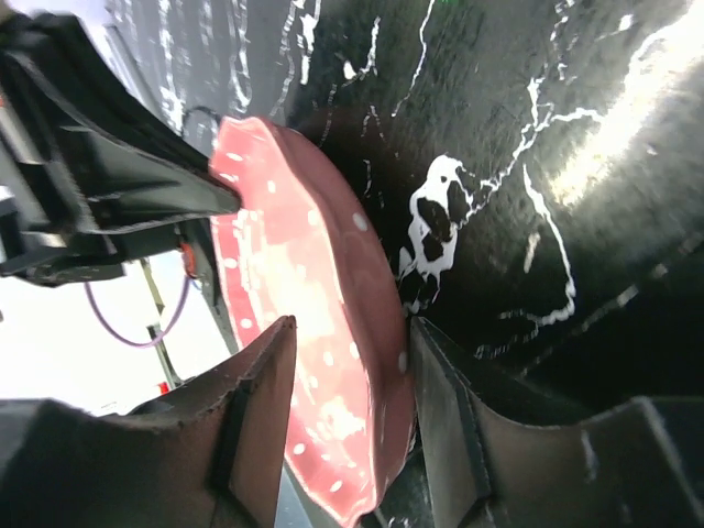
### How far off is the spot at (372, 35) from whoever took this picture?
136 mm.

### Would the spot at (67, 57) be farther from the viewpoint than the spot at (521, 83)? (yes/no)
Yes.

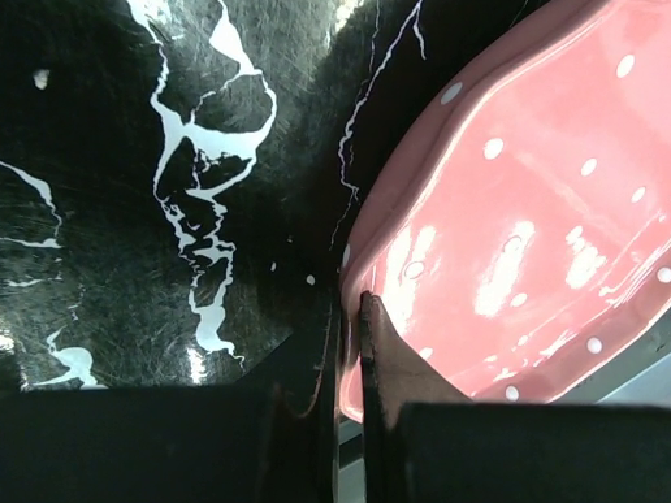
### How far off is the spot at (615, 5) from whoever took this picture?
105 mm.

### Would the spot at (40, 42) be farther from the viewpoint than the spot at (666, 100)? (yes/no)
No.

